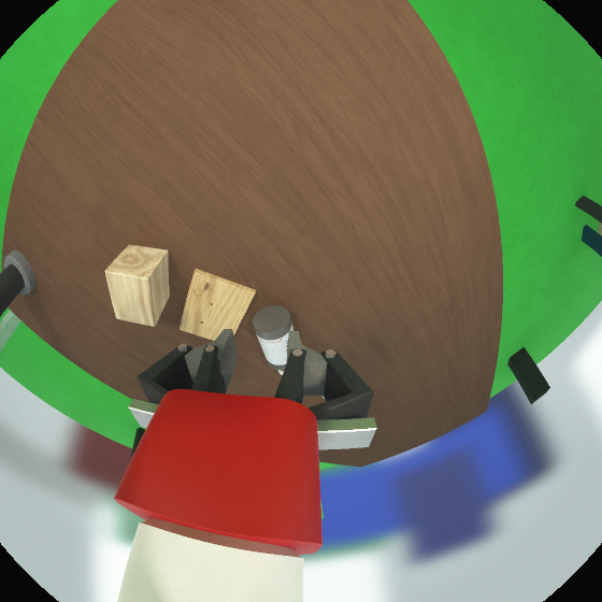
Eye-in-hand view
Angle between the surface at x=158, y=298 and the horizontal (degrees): 90
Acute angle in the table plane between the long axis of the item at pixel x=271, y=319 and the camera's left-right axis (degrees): 82
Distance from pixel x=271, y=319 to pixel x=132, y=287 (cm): 18
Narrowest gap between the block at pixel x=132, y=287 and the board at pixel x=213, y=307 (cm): 3
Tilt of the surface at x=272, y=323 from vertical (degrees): 0
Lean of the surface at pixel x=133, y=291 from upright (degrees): 90
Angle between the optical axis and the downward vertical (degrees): 40
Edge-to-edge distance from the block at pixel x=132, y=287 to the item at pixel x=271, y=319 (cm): 12
